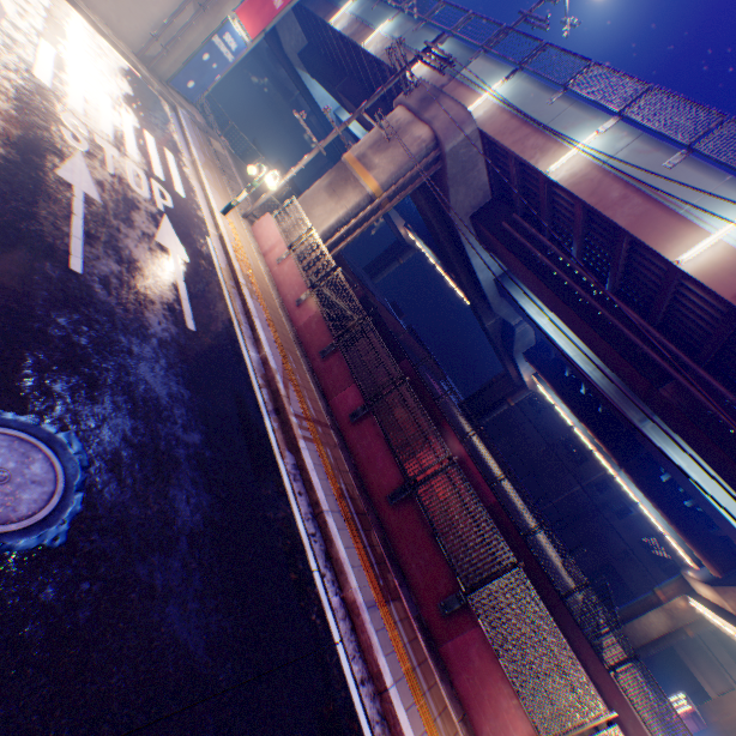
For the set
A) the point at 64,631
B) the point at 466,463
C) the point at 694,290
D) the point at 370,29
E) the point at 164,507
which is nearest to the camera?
the point at 64,631

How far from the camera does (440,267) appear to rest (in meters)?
44.5

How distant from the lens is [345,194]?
51.9ft

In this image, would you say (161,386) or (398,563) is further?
(398,563)

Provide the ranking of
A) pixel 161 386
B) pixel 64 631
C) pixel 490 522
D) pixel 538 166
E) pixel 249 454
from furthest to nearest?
pixel 538 166 > pixel 490 522 > pixel 249 454 > pixel 161 386 > pixel 64 631

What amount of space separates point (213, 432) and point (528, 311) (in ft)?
60.2

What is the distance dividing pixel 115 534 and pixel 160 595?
2.55ft

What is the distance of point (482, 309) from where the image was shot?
26555mm

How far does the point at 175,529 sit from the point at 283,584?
181 cm

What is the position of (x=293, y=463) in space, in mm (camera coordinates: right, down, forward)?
(-1484, 1889, 7653)

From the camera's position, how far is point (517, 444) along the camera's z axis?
4867cm

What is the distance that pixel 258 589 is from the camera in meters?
5.08

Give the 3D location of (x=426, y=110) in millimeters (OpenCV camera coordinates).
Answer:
(2306, -10191, 15048)

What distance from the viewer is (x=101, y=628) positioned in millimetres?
3418

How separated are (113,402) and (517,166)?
49.4ft

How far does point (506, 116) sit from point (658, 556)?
149ft

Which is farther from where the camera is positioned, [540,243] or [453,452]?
[453,452]

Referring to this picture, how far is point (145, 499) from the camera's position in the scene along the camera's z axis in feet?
14.9

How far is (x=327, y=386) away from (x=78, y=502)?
23.6ft

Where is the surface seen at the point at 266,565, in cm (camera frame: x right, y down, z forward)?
(-143, 278, 546)

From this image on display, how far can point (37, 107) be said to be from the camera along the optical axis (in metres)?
8.03

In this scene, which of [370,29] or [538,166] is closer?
[538,166]

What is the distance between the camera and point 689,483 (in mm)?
15078
